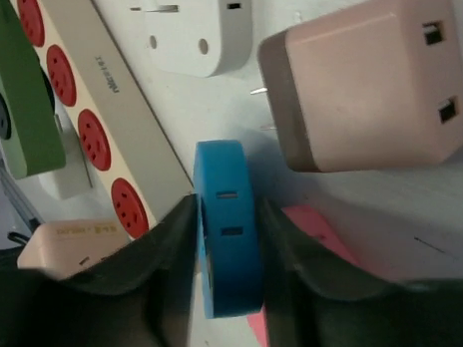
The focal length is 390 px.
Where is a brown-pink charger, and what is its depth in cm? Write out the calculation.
Location: (362, 83)
Edges: (351, 6), (380, 169)
Size in pixels = sqrt((380 - 351)**2 + (169 - 6)**2) = 166 px
True size ~ 3.9 cm
Distance from the camera = focal length * true size / size in pixels = 390 * 3.9 / 166 = 9.2 cm
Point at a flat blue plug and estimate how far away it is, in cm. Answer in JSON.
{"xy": [228, 246], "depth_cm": 12.9}
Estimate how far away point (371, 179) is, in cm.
12.7
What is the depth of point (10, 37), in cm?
27.0
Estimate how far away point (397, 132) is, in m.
0.088
